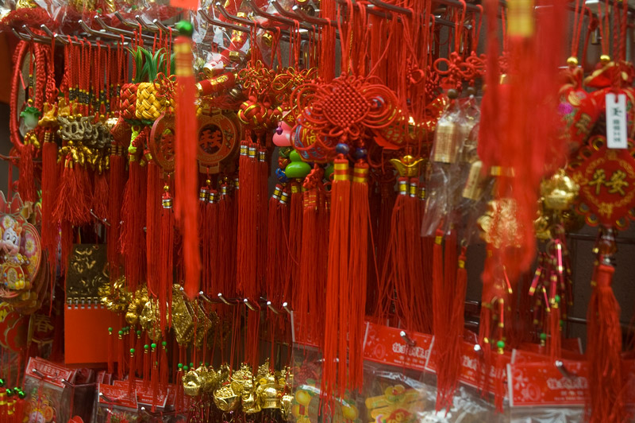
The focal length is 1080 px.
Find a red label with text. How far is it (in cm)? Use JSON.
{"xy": [548, 384], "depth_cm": 109.4}
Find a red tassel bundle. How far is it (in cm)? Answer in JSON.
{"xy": [186, 163], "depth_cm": 106.7}
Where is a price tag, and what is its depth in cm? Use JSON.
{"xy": [616, 121], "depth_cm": 104.4}
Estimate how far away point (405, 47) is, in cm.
123.0
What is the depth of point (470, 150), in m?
1.118
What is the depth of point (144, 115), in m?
1.533
